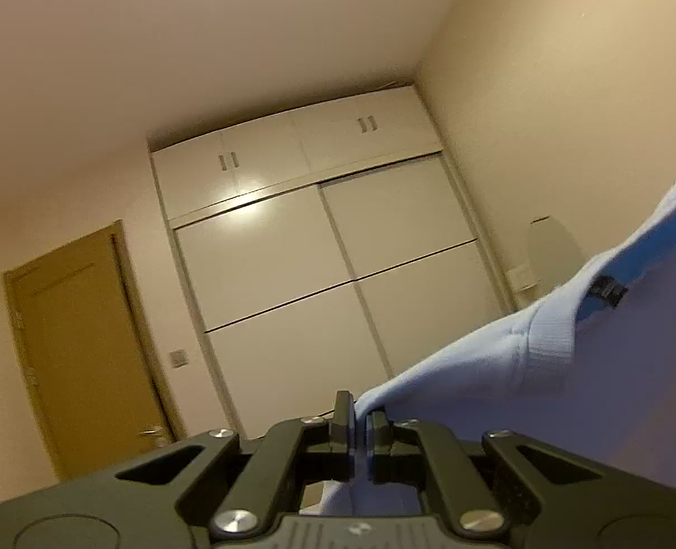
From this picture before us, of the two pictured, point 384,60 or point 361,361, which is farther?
point 384,60

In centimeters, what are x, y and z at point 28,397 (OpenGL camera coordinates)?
(-171.6, -61.7, -177.2)

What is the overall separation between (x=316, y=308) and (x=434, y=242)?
779mm

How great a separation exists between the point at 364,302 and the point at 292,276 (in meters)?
0.390

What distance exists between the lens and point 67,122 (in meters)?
1.891

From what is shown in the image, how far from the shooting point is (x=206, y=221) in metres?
2.165

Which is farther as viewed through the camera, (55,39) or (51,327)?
(51,327)

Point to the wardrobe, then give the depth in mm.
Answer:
(311, 257), 2185 mm

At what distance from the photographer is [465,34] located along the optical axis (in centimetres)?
199.0

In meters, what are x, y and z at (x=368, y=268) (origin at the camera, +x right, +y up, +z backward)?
(0.157, 0.032, -2.204)

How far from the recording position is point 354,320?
6.886 feet

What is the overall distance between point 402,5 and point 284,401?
2.198 metres

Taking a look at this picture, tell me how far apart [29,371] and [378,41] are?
2736mm

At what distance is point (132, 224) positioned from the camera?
7.014ft

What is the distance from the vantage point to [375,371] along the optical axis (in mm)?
2029

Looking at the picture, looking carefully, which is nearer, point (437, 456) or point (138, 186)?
point (437, 456)

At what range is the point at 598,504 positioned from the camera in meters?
0.055

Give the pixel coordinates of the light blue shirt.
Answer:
(619, 369)

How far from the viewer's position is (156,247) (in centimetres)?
211.8
